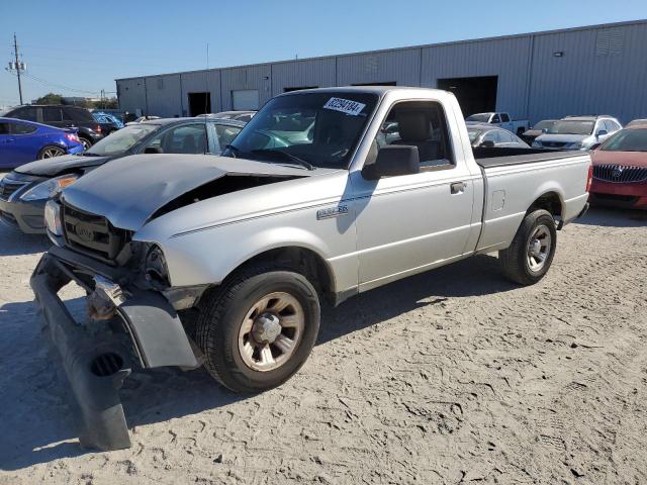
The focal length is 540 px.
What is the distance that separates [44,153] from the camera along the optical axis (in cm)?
1355

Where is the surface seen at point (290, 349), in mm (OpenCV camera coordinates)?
(-220, 713, 3582)

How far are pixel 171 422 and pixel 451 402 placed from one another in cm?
175

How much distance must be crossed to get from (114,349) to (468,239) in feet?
10.2

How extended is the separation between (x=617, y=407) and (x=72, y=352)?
10.9 ft

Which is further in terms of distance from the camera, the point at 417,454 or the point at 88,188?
the point at 88,188

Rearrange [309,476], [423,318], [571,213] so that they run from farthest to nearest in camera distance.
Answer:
[571,213]
[423,318]
[309,476]

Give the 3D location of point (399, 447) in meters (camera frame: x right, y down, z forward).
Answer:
(0.43, 1.14, 2.99)

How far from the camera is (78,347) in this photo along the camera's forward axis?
3000 millimetres

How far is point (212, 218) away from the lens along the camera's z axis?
10.2 feet

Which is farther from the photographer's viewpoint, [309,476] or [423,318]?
[423,318]

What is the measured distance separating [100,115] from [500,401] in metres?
30.4

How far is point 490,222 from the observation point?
499cm

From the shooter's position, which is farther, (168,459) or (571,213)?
(571,213)

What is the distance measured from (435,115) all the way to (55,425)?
3728mm

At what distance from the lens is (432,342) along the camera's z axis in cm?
434

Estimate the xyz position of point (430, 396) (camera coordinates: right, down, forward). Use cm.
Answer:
(70, 101, 352)

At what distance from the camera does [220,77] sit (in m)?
44.3

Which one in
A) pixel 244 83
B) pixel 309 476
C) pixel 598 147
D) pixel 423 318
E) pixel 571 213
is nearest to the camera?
pixel 309 476

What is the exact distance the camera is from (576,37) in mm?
26109

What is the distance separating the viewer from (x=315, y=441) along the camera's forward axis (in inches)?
120

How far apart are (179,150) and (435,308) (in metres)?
4.37

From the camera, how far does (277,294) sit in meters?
3.42
